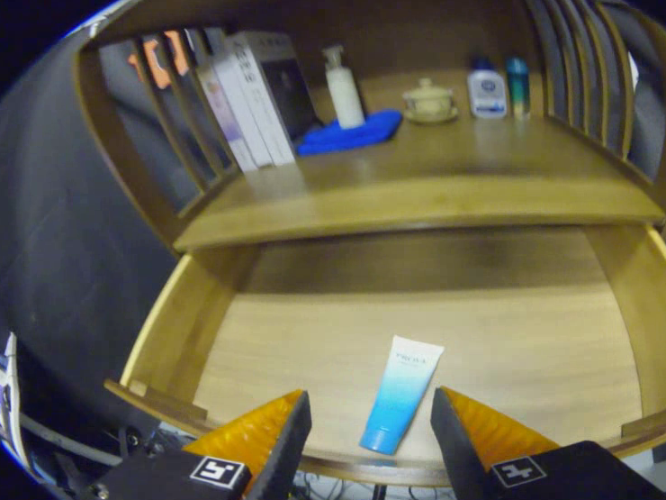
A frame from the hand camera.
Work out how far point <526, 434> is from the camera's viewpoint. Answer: It's about 72 mm away.
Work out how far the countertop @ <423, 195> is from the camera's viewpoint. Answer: It's about 220 mm away.
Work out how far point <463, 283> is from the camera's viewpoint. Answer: It's about 314 mm away.
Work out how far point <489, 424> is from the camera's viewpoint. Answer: It's about 88 mm away.
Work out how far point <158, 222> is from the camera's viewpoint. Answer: It's about 306 mm away.
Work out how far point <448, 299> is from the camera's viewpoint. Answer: It's about 303 mm away.
